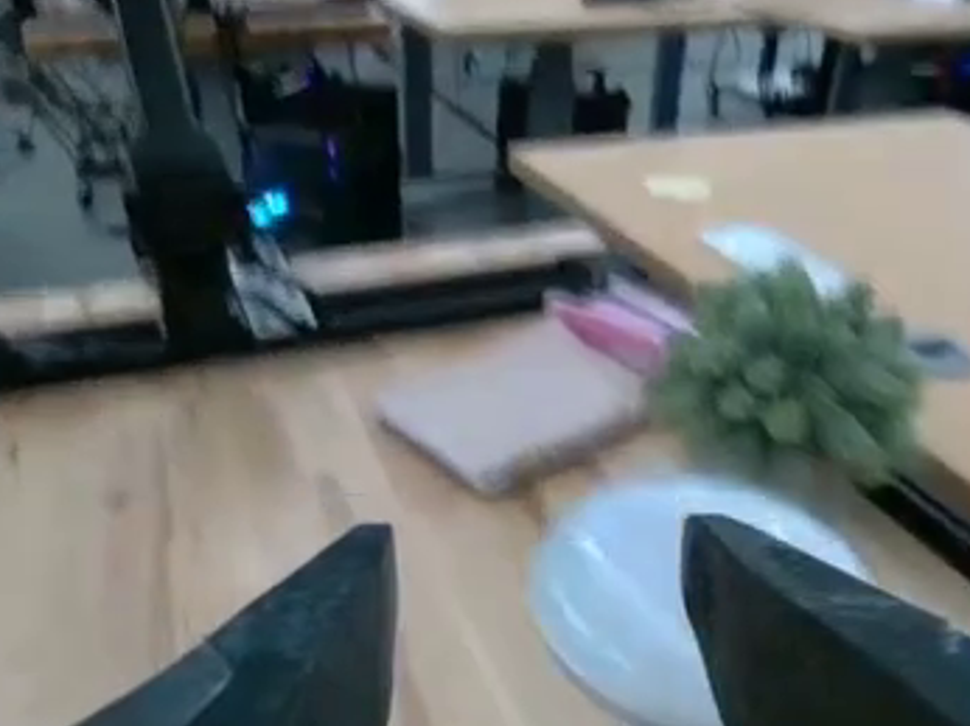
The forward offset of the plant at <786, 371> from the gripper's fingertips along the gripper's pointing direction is 0.344m.
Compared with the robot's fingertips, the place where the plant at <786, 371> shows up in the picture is higher.
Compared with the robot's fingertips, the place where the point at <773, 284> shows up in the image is higher.
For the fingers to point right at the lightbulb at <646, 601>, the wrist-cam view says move down.
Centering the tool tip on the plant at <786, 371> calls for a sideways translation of 0.158m to the right.
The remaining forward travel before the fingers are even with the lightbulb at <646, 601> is 0.106m.
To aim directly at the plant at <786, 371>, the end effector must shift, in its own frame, down.
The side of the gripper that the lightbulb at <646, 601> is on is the right.
